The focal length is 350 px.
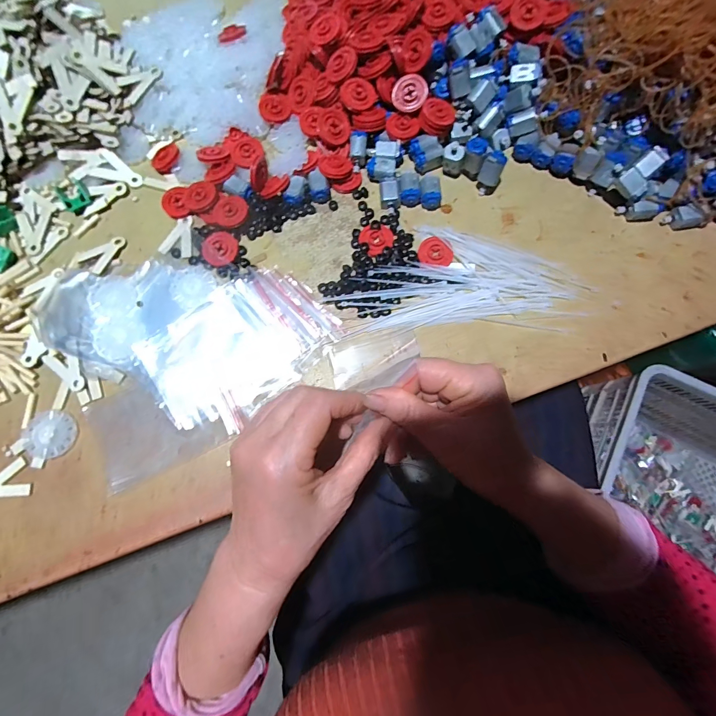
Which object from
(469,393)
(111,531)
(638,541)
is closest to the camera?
(469,393)

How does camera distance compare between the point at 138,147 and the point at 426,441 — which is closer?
the point at 426,441

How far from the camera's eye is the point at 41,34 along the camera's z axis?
1.086 feet

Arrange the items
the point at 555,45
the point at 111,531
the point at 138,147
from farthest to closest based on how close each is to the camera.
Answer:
1. the point at 138,147
2. the point at 555,45
3. the point at 111,531

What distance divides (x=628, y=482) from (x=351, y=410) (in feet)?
3.363

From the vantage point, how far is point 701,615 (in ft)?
0.768

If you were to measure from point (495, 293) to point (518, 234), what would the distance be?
70 mm

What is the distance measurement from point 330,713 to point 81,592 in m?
1.034

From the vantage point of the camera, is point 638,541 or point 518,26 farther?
point 518,26

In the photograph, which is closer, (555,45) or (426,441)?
(426,441)

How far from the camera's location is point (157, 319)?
1.044 feet

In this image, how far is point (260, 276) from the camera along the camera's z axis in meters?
0.321

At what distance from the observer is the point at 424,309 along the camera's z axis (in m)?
0.320

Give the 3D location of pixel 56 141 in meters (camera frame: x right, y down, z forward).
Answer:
(-0.296, -0.213, 0.346)

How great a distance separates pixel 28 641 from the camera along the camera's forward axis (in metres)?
0.868

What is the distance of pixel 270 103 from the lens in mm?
355

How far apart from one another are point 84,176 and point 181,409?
252mm

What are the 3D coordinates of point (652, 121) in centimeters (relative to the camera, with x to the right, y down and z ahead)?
(26.3, -21.1, 31.4)

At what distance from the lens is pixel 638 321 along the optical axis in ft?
1.023

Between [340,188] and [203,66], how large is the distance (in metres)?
0.189

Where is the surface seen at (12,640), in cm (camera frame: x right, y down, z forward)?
(-85.4, 69.9, 87.0)

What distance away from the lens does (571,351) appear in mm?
308

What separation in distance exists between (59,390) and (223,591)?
0.231 m
